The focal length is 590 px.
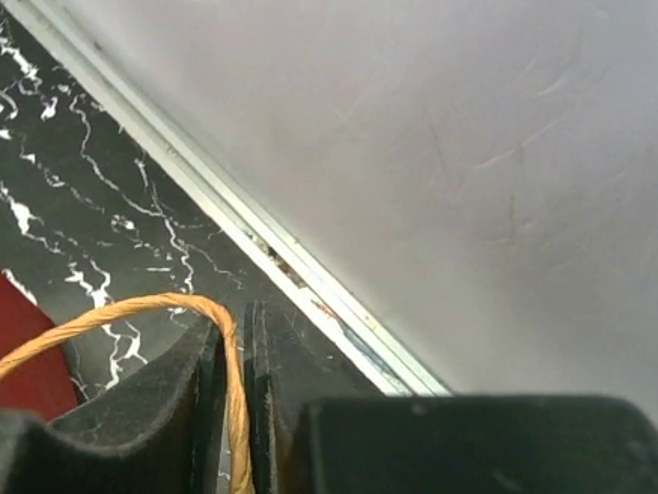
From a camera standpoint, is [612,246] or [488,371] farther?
[488,371]

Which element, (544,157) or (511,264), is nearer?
(544,157)

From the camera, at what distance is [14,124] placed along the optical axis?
46.9 cm

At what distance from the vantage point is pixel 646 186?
0.729 ft

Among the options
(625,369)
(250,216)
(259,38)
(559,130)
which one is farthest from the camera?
(250,216)

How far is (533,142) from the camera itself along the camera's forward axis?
244 mm

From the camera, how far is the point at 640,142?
0.697ft

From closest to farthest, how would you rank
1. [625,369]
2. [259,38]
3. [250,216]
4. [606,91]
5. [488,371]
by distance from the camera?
[606,91] < [625,369] < [259,38] < [488,371] < [250,216]

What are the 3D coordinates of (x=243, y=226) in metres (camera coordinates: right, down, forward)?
(-0.069, -0.016, 0.471)

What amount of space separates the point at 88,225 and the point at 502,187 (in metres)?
0.315

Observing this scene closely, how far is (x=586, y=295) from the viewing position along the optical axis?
0.284 m

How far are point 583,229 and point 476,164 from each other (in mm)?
52

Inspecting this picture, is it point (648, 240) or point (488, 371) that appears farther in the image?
point (488, 371)

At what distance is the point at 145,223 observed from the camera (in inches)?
17.84

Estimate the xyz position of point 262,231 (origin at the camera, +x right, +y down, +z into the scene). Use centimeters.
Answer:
(-5.4, -1.3, 47.4)

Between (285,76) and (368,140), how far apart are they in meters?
0.064

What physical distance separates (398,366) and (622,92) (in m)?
0.292

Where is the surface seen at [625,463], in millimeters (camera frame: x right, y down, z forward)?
(16, 12, 35)

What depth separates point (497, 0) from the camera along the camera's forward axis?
214mm

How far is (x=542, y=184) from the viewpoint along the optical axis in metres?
0.255

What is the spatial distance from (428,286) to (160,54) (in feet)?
0.892

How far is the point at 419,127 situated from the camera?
0.936 ft

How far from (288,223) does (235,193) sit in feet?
0.171
